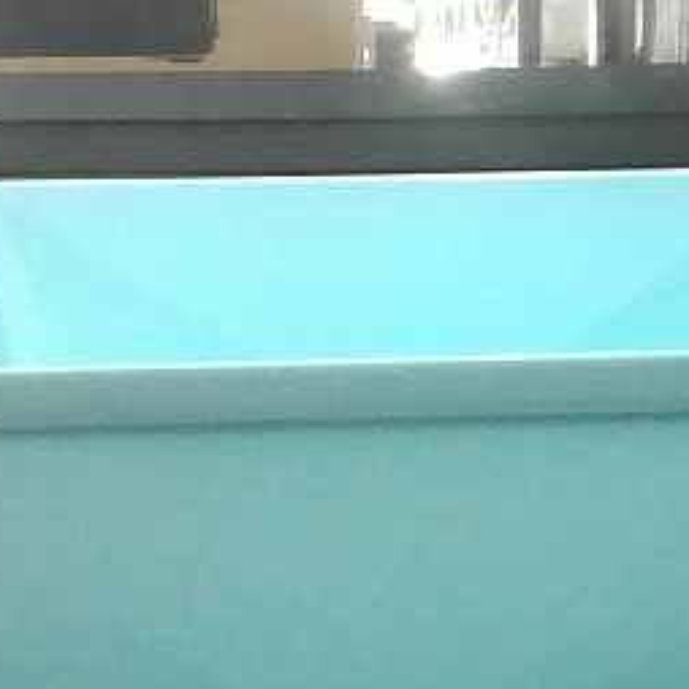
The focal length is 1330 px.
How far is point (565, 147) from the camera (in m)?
1.07
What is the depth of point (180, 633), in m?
0.31
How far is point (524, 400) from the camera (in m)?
0.29
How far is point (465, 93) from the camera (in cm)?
105.1
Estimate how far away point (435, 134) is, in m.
1.07
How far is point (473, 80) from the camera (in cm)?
104.9
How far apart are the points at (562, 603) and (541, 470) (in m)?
0.03
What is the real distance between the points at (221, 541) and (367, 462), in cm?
3.9
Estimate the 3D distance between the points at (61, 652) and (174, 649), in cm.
2.7
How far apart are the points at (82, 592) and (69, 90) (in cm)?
87.3
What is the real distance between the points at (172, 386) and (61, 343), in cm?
25.6
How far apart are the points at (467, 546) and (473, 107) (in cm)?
82.9
